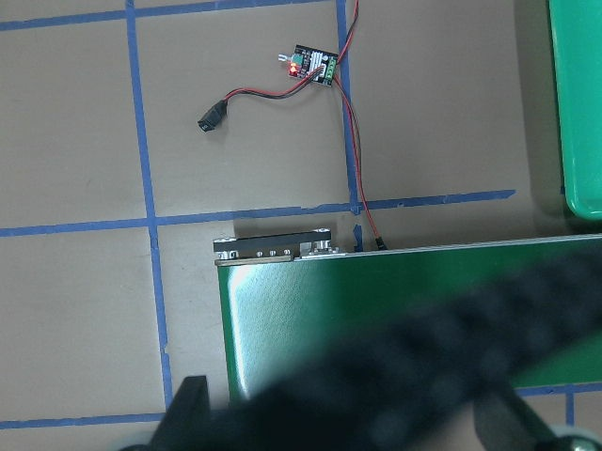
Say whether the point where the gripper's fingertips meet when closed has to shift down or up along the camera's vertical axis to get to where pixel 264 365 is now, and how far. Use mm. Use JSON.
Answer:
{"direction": "down", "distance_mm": 86}

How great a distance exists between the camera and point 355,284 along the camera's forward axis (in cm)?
44.2

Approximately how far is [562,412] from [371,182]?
0.36 meters

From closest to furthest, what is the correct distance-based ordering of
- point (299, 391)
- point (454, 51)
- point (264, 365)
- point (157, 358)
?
point (299, 391), point (264, 365), point (454, 51), point (157, 358)

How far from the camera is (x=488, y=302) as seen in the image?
0.701ft

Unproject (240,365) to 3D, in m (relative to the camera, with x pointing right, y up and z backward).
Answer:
(-0.065, -0.143, -0.451)

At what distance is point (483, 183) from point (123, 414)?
1.672 ft

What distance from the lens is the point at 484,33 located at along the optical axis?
489 mm

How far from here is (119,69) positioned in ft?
1.64

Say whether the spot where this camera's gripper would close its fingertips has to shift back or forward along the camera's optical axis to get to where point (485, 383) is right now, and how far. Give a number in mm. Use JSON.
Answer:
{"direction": "back", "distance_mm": 22}

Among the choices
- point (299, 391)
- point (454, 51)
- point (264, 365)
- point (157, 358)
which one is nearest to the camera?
point (299, 391)

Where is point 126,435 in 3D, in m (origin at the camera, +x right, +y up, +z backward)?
(-0.216, -0.254, -0.531)

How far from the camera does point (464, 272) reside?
0.44m

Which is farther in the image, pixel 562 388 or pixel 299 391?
pixel 562 388

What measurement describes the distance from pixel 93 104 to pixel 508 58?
47.6cm

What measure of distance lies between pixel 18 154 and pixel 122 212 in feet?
0.46

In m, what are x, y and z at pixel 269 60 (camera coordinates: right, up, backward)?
(-0.039, 0.190, -0.496)

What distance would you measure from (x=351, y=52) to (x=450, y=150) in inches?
6.26

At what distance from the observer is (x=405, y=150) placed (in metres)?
0.50

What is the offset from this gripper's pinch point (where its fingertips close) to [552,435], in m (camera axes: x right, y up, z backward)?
(0.052, 0.004, 0.048)

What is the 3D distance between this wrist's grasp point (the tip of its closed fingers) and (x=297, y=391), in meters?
0.02

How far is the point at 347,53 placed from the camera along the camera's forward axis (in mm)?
494

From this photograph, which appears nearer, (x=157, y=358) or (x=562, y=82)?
(x=562, y=82)

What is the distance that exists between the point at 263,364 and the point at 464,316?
0.957ft

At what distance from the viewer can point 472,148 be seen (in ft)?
1.64

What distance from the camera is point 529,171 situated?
499 millimetres

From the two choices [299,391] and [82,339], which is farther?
[82,339]
